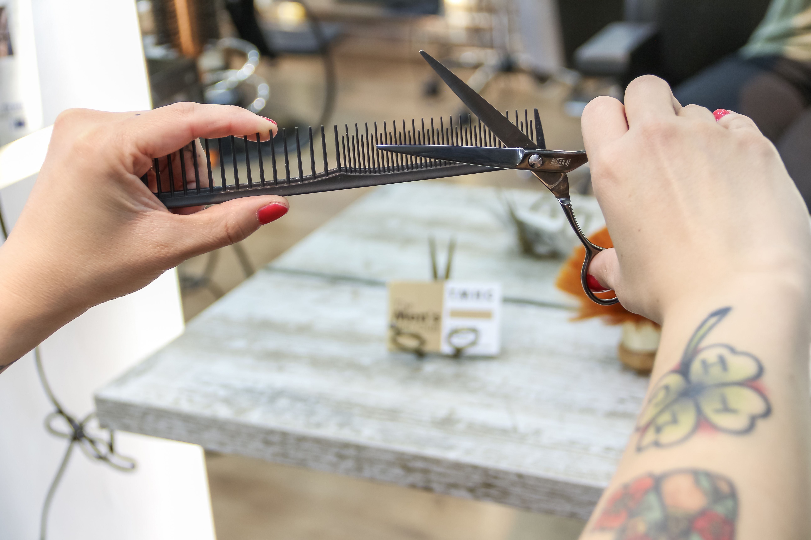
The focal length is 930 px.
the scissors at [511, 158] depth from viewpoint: 41 cm
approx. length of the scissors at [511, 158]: 14 cm
